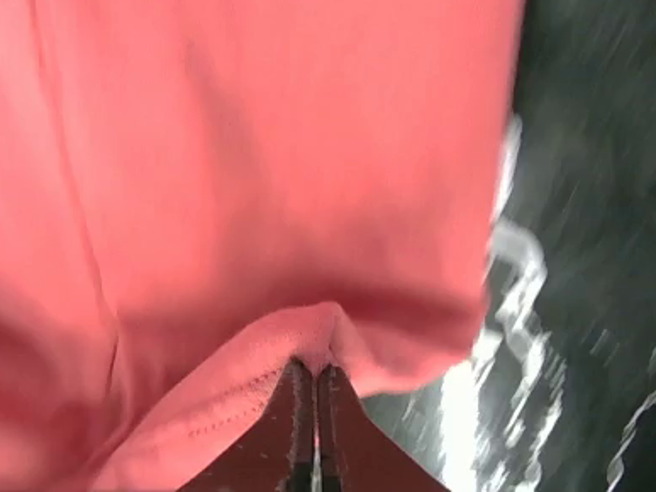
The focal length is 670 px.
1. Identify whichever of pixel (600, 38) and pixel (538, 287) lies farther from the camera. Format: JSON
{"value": "pixel (538, 287)"}
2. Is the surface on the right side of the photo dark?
Yes, the surface there is dark with some white streaks.
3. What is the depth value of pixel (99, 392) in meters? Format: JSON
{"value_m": 0.195}
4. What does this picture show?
A blurry close-up shows a gripper at a fold of pinkish-red fabric lying on a dark surface with white streaks.
